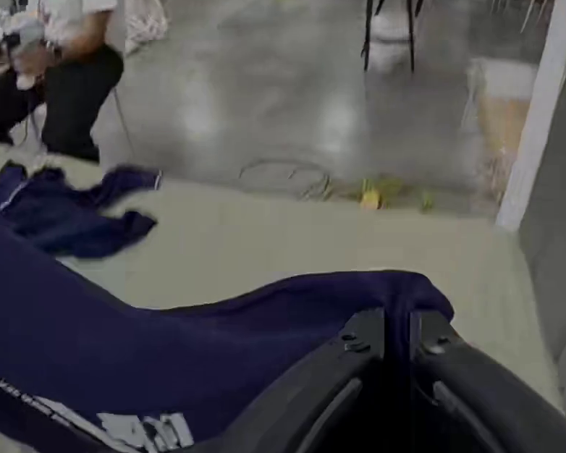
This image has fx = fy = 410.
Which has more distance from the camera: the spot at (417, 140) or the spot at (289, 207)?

the spot at (417, 140)

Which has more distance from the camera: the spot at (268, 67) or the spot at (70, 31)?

the spot at (268, 67)

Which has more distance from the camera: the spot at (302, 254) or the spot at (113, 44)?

the spot at (113, 44)

